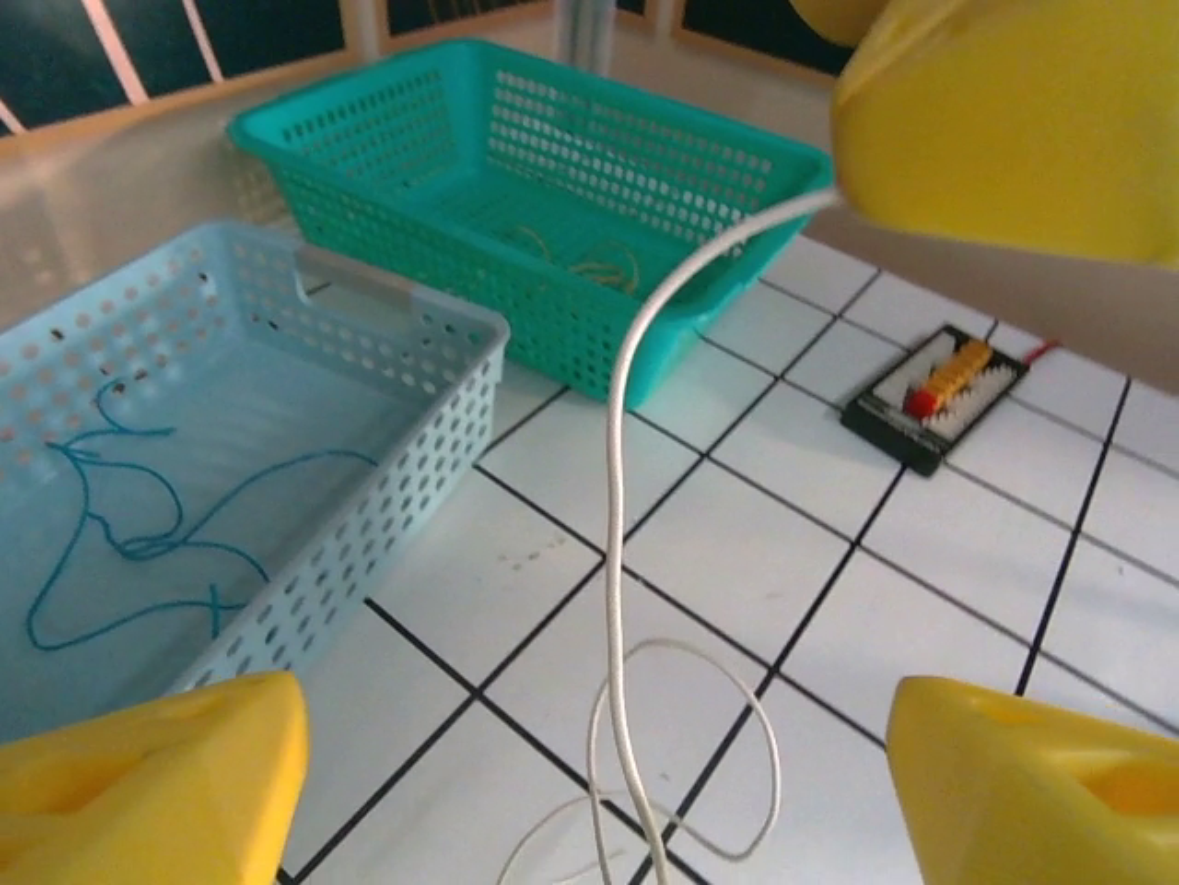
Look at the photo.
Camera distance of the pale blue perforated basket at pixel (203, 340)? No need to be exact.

Roughly 45 centimeters.

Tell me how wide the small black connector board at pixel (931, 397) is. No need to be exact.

Roughly 7 centimeters.

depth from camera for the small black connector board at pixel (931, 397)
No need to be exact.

Roughly 46 centimeters.

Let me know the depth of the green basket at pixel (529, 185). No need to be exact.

Roughly 64 centimeters.

